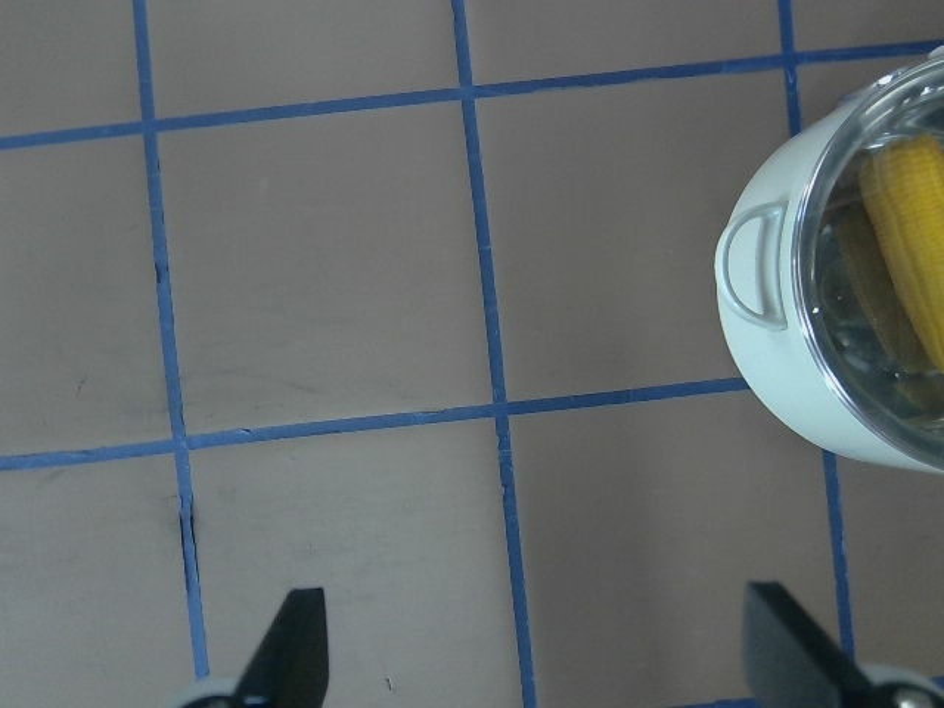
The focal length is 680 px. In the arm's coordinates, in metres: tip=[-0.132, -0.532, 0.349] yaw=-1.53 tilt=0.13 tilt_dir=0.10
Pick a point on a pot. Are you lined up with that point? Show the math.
Pot: at (797, 370)
Where the gripper would land: (497, 444)
Error right in the image ≈ 0.170 m
Error up in the image ≈ 0.052 m
Image right, in the arm's axes = (cos(yaw), sin(yaw)) = (cos(-1.53), sin(-1.53)) = (0.041, -0.999)
Image up, in the arm's axes = (-sin(yaw), cos(yaw)) = (0.999, 0.041)
Move = error right × image right + error up × image up = 0.170 × (0.041, -0.999) + 0.052 × (0.999, 0.041) = (0.059, -0.168) m
Target = tip + move = (-0.132, -0.532) + (0.059, -0.168) = (-0.073, -0.700) m
Distance to move = √(0.059² + (-0.168)²) = 0.178 m
Lined up (within 0.02 m)? 0.178 ≥ 0.02, so no
